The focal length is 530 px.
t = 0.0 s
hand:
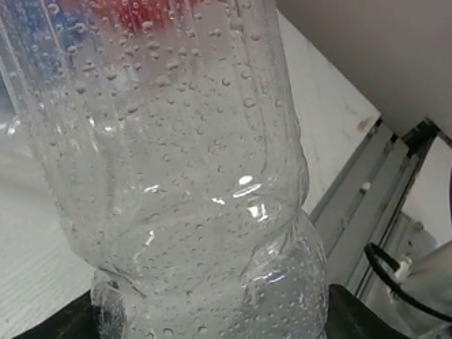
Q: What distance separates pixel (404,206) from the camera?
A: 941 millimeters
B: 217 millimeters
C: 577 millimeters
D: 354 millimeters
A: C
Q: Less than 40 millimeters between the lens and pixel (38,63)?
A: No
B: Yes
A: A
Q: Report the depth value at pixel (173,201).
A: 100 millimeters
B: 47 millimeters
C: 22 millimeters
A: A
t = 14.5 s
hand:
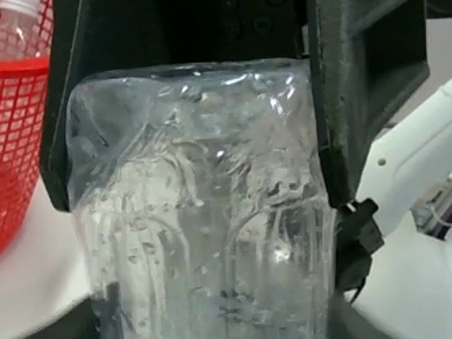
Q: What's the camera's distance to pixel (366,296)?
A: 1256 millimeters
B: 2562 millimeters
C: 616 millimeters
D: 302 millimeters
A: C
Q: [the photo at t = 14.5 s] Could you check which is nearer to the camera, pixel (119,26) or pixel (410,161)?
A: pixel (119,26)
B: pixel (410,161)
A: A
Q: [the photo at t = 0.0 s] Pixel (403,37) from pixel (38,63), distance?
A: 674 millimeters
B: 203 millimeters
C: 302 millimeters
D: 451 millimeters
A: A
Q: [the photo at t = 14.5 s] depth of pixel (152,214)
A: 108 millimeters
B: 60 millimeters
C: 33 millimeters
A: A
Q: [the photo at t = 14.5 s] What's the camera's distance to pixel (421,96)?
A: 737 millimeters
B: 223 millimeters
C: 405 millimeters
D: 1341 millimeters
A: A
